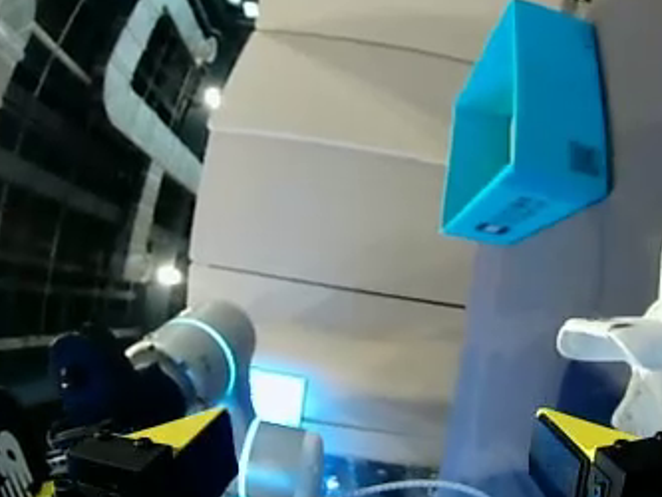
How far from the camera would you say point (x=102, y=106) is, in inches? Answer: Maybe 185 inches.
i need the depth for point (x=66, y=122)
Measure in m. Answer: The depth is 4.14 meters.
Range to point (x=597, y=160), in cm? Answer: Approximately 45 centimeters.
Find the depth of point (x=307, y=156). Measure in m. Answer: 2.01 meters from the camera.
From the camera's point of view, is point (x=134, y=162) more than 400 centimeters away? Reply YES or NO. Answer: YES.
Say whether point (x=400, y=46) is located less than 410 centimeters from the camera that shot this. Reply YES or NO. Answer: YES.
